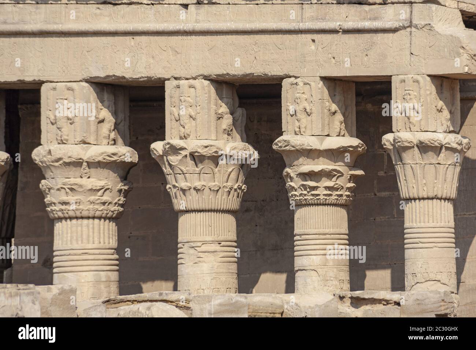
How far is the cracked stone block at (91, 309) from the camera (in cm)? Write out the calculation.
Endpoints: (76, 308), (106, 308)
Actual size ≈ 39.8 cm
Size in pixels = 106 - 76 = 30 px
Focal length ≈ 1400 px
Distance = focal length · actual size / size in pixels = 1400 · 39.8 / 30 = 1857.3 cm
